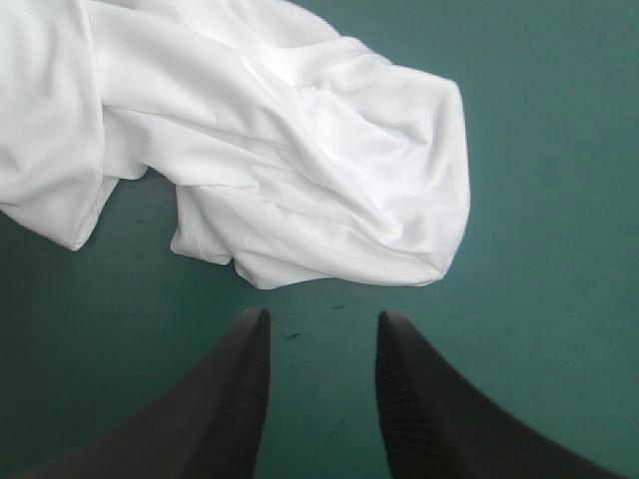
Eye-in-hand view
teleop check: sideways distance from claw to the fabric at pixel (312,154)? No need to be exact.
6 millimetres to the left
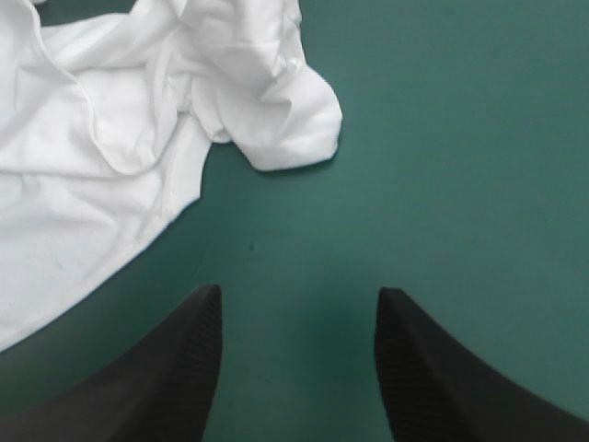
teleop check: sideways distance from claw to the fabric at pixel (117,101)? No need to be exact.
139 millimetres to the left
